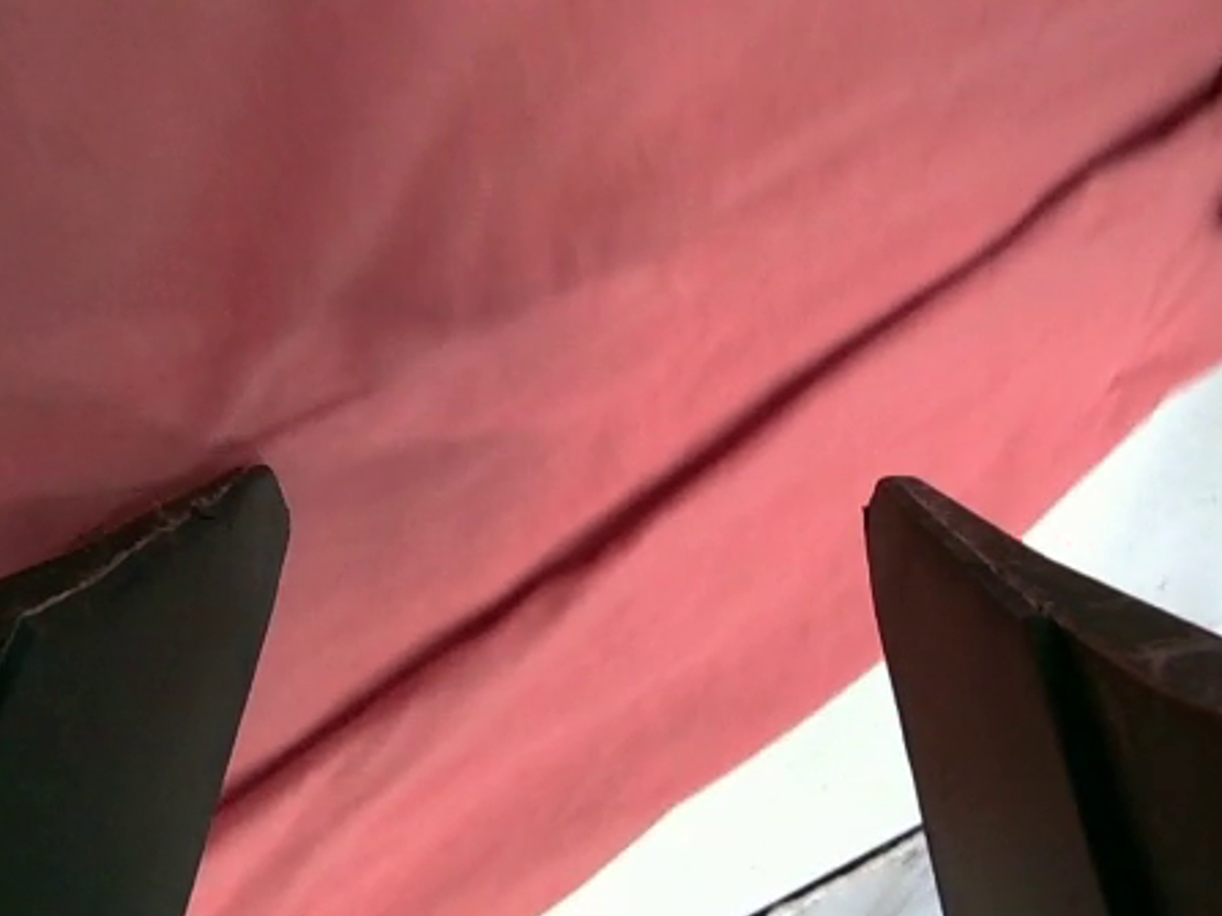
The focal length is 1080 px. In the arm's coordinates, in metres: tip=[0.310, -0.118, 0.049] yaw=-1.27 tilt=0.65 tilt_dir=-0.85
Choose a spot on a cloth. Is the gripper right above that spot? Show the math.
Cloth: pixel (608, 135)
Where the gripper would land: (482, 407)
Error right in the picture: about 0.022 m
Error up in the picture: about 0.040 m
Picture right, in the arm's axes = (cos(yaw), sin(yaw)) = (cos(-1.27), sin(-1.27)) = (0.296, -0.955)
Picture up, in the arm's axes = (-sin(yaw), cos(yaw)) = (0.955, 0.296)
Move = error right * picture right + error up * picture up = 0.022 * (0.296, -0.955) + 0.040 * (0.955, 0.296) = (0.045, -0.009) m
New position = tip + move = (0.310, -0.118) + (0.045, -0.009) = (0.355, -0.127) m
Length of the move = sqrt(0.045^2 + (-0.009)^2) = 0.046 m
Lined up (within 0.02 m)? 0.046 >= 0.02, so no
